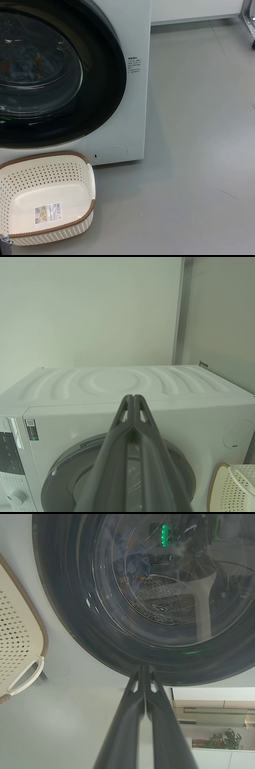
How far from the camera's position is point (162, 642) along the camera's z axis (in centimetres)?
40.0

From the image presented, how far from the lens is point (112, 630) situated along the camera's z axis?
1.319 feet

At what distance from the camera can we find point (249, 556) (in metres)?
0.286

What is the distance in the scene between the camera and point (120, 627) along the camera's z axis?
406 mm

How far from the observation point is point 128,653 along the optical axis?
0.413 metres

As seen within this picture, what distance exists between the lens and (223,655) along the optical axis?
1.148 ft
